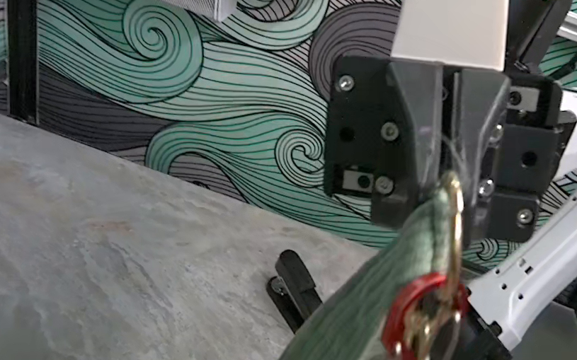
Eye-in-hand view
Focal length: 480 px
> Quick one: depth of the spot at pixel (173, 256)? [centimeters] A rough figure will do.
69 cm
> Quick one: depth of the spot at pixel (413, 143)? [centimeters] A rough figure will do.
15 cm
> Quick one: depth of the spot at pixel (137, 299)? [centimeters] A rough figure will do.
62 cm
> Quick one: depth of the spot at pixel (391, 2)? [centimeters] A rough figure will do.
67 cm
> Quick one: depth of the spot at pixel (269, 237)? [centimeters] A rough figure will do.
76 cm
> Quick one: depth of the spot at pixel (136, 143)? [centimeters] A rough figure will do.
91 cm
